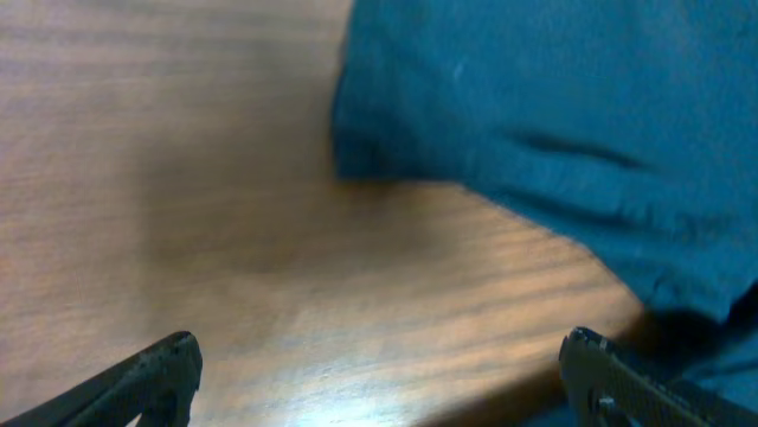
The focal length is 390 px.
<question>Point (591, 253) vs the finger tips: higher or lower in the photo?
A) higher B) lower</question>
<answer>A) higher</answer>
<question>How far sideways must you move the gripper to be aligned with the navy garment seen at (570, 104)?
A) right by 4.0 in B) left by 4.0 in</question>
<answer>A) right by 4.0 in</answer>
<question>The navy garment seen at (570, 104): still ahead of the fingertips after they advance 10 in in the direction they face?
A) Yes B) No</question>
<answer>B) No</answer>
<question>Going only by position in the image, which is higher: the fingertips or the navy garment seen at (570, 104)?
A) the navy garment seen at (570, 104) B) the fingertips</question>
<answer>A) the navy garment seen at (570, 104)</answer>
